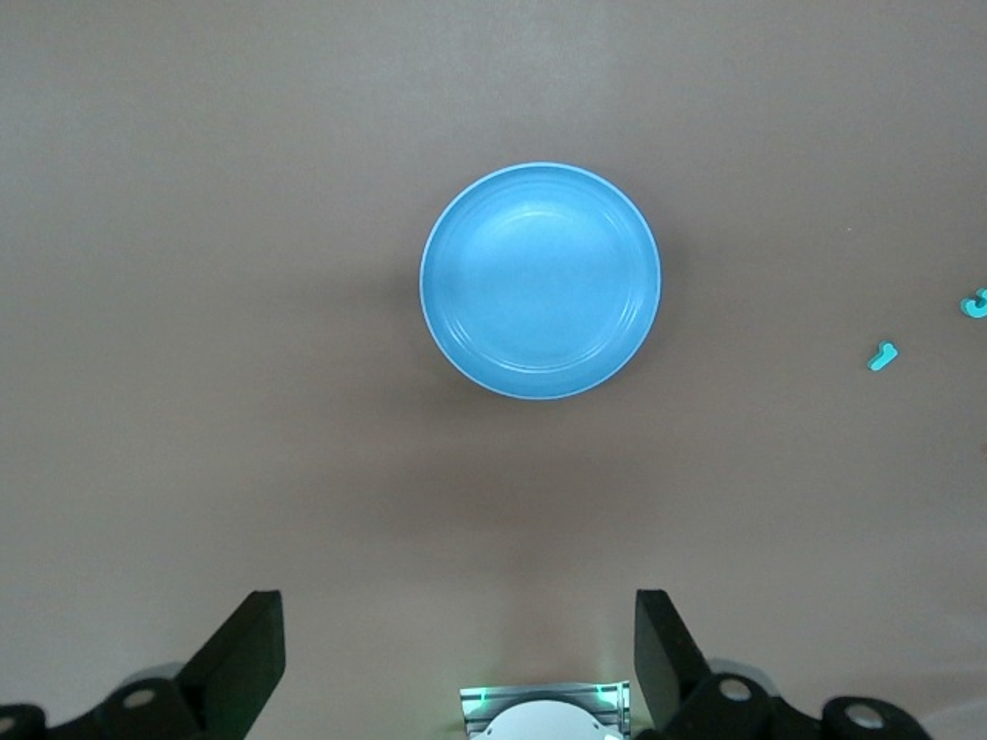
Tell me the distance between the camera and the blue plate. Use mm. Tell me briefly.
It's roughly 509 mm from the lens.

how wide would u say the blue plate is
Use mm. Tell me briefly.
That'd be about 197 mm.

